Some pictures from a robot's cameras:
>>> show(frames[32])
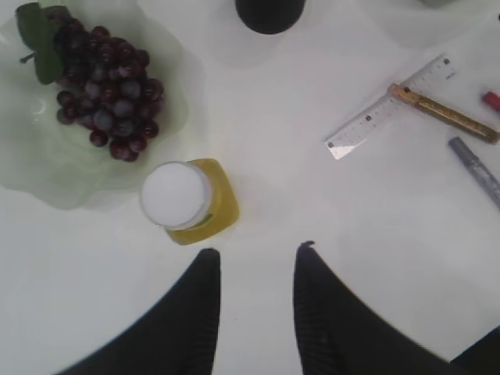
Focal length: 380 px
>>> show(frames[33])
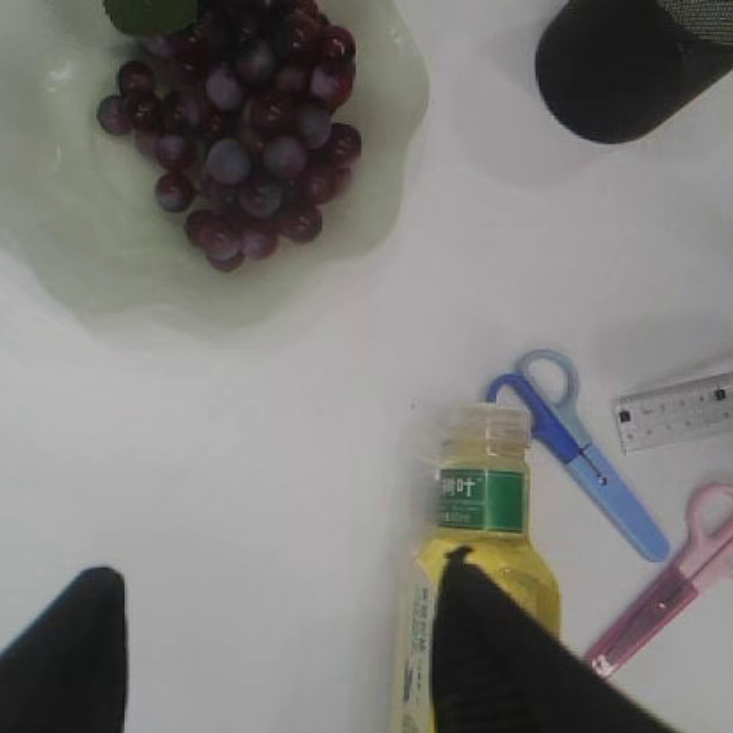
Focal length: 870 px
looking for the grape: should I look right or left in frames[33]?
left
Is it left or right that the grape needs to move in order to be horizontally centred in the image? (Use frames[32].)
right
